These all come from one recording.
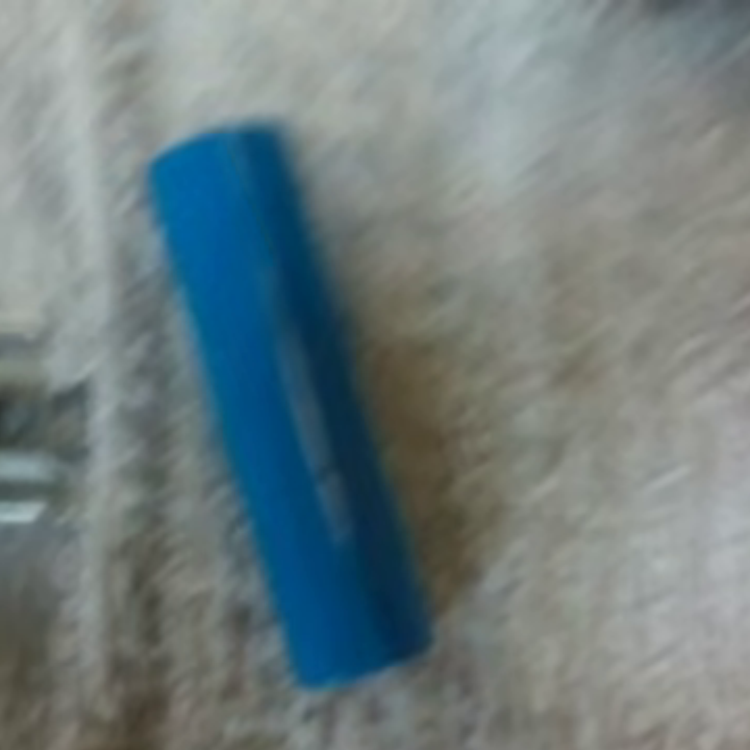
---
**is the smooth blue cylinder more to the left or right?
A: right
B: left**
B

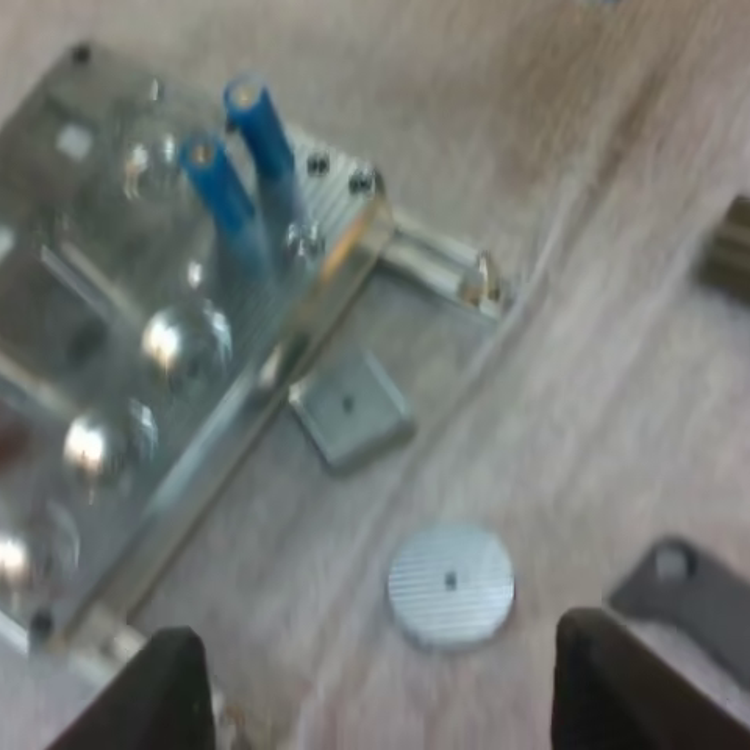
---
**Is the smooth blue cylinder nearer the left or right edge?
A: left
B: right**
A

